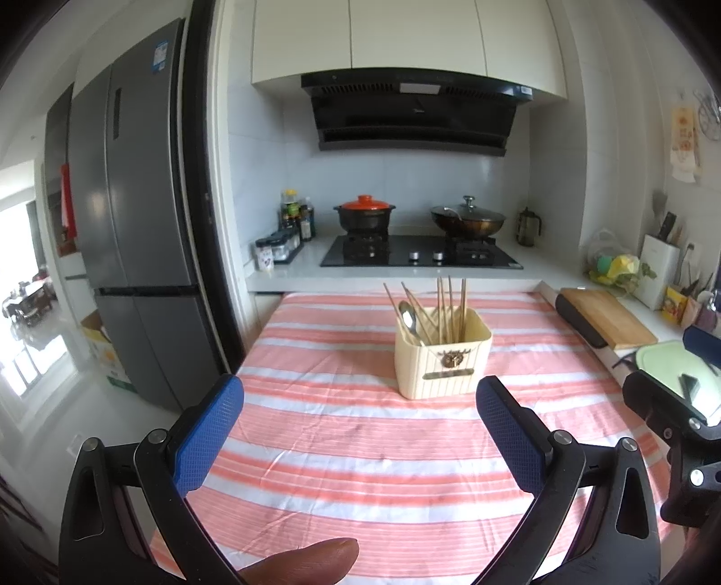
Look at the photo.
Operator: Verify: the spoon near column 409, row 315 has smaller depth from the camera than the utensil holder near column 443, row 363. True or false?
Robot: False
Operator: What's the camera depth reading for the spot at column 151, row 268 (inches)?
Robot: About 33.2 in
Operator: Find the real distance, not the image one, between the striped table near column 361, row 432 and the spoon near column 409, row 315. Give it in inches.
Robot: About 9.1 in
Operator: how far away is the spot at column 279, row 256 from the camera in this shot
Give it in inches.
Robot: About 38.9 in
